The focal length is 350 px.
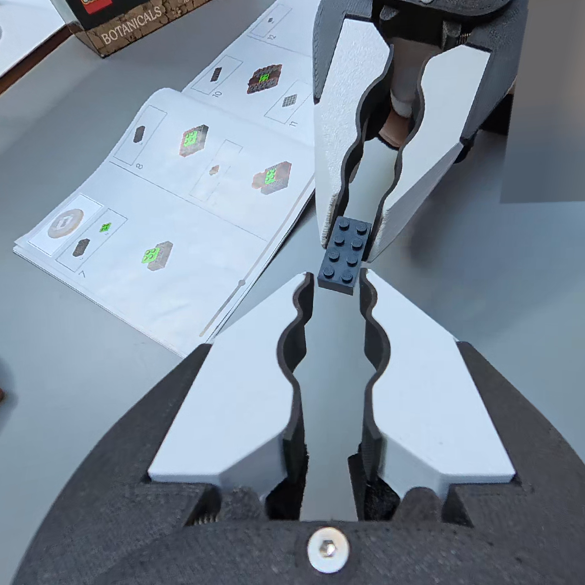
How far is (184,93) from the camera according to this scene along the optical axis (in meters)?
0.35

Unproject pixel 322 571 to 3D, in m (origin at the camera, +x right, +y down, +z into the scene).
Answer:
(0.005, 0.041, 0.050)

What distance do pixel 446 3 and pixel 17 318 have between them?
1.027ft

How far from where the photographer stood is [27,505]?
0.21 meters

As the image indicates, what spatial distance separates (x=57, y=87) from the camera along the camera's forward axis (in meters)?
0.38

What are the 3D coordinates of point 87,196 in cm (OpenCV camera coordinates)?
(-15.8, -7.4, 31.2)

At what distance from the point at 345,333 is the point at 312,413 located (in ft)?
0.18

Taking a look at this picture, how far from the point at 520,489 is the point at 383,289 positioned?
0.229 ft

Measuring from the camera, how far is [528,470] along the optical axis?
0.186 feet

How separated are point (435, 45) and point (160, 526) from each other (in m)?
0.21

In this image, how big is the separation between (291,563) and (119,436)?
45 millimetres

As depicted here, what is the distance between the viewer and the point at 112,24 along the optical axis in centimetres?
37.8

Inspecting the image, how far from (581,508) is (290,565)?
1.90 inches

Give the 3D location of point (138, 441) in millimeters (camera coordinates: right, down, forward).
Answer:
(-29, 30, 74)

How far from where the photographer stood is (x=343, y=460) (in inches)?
7.50

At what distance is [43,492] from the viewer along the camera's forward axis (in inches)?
8.43

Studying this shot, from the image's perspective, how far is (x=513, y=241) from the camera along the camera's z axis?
0.754 ft

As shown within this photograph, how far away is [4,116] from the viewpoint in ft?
1.23
